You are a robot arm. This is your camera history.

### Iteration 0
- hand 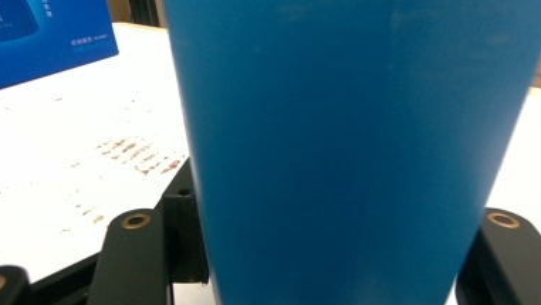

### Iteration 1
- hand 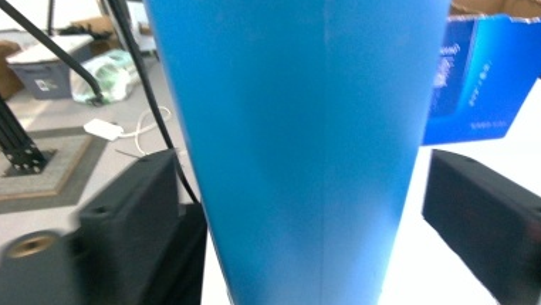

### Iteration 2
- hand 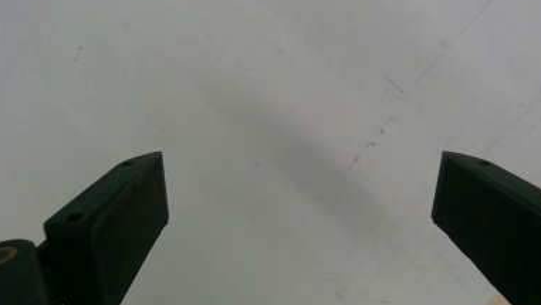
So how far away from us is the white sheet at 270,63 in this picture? roughly 173 millimeters
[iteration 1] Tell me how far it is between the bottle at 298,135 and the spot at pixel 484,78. roughly 384 millimeters
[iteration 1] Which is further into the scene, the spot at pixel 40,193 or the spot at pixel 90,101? the spot at pixel 90,101
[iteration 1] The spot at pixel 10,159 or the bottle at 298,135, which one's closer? the bottle at 298,135
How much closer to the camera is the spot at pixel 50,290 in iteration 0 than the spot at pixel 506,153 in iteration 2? 109 millimeters
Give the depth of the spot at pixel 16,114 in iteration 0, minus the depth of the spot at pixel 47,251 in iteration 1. 207 millimeters
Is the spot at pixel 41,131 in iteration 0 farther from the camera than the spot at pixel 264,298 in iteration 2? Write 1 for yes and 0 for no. 1
